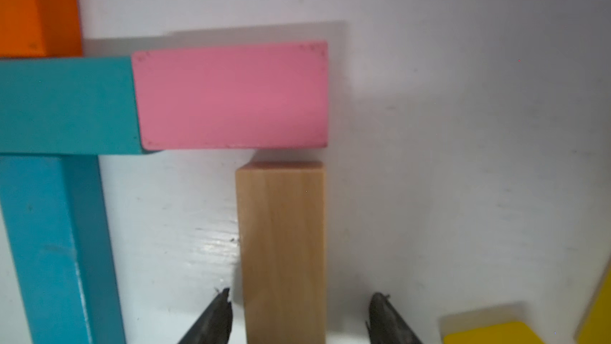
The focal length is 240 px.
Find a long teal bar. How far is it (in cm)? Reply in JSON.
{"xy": [56, 261], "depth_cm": 9.2}
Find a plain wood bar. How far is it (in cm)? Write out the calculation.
Position in the image: (282, 253)
Edges: (241, 273), (325, 273)
Size in the image = 325 - 241 = 84 px
True size ≈ 2.9 cm
Distance from the camera = focal length * true size / size in the image = 240 * 2.9 / 84 = 8.3 cm
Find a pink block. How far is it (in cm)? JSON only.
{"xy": [231, 95], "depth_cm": 7.3}
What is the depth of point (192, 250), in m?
0.100
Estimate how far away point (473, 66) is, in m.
0.078
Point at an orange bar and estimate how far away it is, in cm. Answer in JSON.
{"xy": [18, 3], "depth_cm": 7.4}
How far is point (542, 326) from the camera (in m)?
0.092
